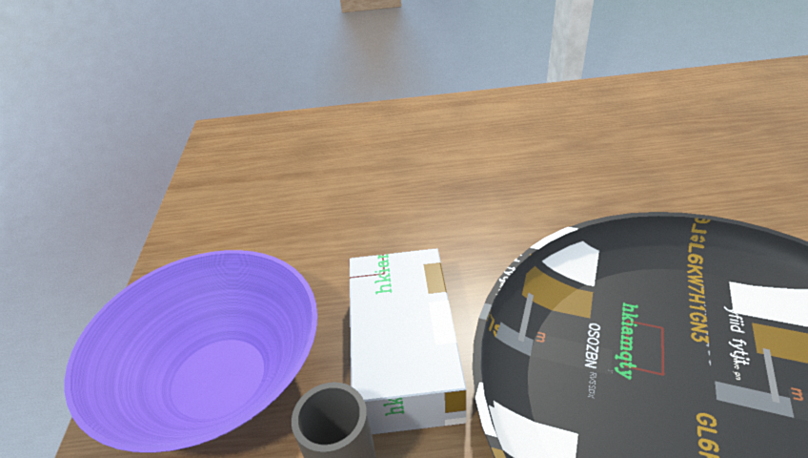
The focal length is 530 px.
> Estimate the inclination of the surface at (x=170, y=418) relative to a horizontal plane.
Approximately 44 degrees
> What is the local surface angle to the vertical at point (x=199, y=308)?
Approximately 44 degrees
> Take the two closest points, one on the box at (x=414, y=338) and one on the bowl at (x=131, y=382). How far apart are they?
Approximately 2.1 cm
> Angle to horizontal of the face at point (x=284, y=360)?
Approximately 46 degrees
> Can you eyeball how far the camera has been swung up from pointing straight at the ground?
Approximately 49 degrees
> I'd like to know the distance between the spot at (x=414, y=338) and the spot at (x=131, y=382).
Approximately 16.9 cm
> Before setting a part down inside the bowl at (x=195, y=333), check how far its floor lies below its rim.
Approximately 4.3 cm
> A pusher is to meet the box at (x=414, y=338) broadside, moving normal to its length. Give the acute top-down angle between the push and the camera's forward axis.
Approximately 85 degrees
